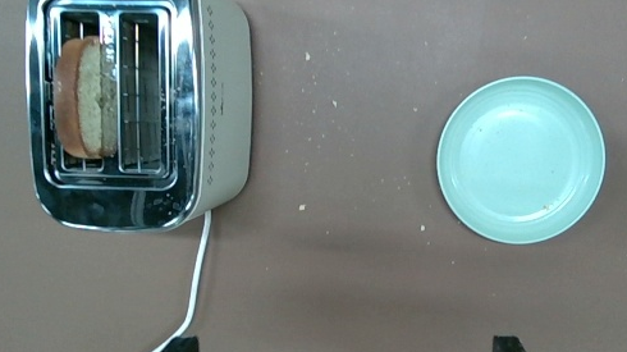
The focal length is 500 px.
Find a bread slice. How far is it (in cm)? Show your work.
Position in the image: (86, 114)
Endpoints: (85, 37), (85, 158)
Apparent span = 158 - 37 = 121 px
Actual span ≈ 9.9 cm
Distance = focal length × actual span / apparent span = 500 × 9.9 / 121 = 40.9 cm
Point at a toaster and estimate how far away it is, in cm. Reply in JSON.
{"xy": [174, 39], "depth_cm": 42.3}
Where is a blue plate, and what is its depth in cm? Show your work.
Position in the image: (521, 150)
Endpoints: (438, 160), (604, 160)
Apparent span = 604 - 438 = 166 px
Actual span ≈ 19.6 cm
Distance = focal length × actual span / apparent span = 500 × 19.6 / 166 = 59.0 cm
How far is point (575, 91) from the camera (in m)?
0.595
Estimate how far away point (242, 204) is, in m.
0.616
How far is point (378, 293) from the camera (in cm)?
62.2
